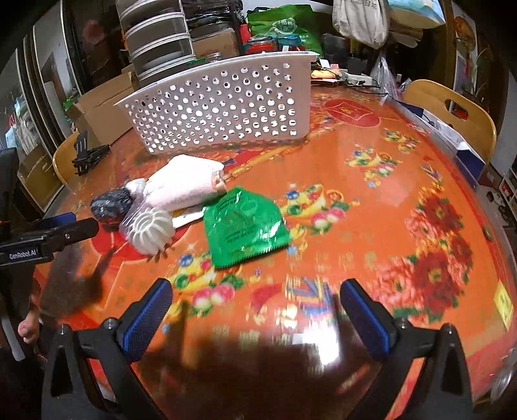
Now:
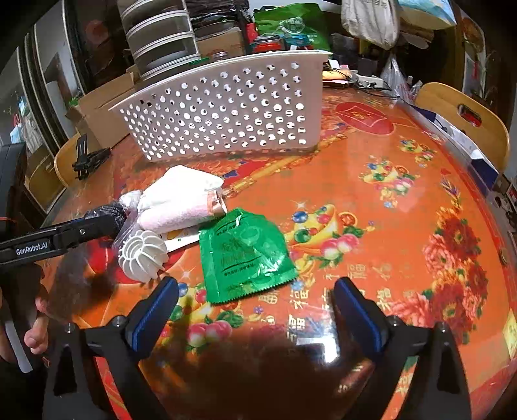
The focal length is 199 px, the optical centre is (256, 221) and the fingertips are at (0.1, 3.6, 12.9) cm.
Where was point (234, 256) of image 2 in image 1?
[236, 225]
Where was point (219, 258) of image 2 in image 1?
[222, 228]
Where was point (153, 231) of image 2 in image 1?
[161, 207]
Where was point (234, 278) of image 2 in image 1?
[236, 244]
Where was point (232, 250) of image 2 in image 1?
[234, 220]
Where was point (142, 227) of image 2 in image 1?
[151, 205]
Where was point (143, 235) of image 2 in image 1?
[153, 210]
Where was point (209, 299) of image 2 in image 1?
[214, 263]
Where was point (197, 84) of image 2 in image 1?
[198, 82]
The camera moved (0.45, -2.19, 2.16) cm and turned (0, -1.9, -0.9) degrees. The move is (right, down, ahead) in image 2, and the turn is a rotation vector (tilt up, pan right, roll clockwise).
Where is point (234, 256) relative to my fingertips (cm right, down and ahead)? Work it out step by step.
Same point in image 1: (236, 225)
Lens distortion: small
Corrected for the turn = (236, 225) rotated by (0, 1.9, 0.9) degrees = (243, 225)
Disparity in y = 225 − 256 = -31 px
Pixels from centre = 225 − 221 = 4 px
Depth = (focal length × move down − pixels from centre × move ahead) ÷ disparity = (199 × (-2.19) − 4 × 2.16) ÷ (-31) = (-435.81 − 8.64) ÷ (-31) = -444.45 ÷ (-31) = 14.3 cm
Right of the camera = (x − centre x) × depth ÷ focal length = (234 − 256) × 14.3 ÷ 199 = -1.6 cm
Down from the camera = (y − centre y) × depth ÷ focal length = (256 − 221) × 14.3 ÷ 199 = 2.5 cm
Offset = (right, down, depth) − fingertips = (-1.6, 2.5, 14.3) − (0.1, 3.6, 12.9) = (-1.7, -1.1, 1.4) cm
Between the fingers? no
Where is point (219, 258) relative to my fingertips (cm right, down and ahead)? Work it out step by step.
Same point in image 1: (222, 228)
Lens distortion: small
Corrected for the turn = (222, 228) rotated by (0, 1.9, 0.9) degrees = (229, 227)
Disparity in y = 227 − 258 = -31 px
Pixels from centre = 227 − 221 = 6 px
Depth = (focal length × move down − pixels from centre × move ahead) ÷ disparity = (199 × (-2.19) − 6 × 2.16) ÷ (-31) = (-435.81 − 12.96) ÷ (-31) = -448.77 ÷ (-31) = 14.5 cm
Right of the camera = (x − centre x) × depth ÷ focal length = (219 − 256) × 14.5 ÷ 199 = -2.7 cm
Down from the camera = (y − centre y) × depth ÷ focal length = (258 − 221) × 14.5 ÷ 199 = 2.7 cm
Offset = (right, down, depth) − fingertips = (-2.7, 2.7, 14.5) − (0.1, 3.6, 12.9) = (-2.8, -0.9, 1.6) cm
Between the fingers? no
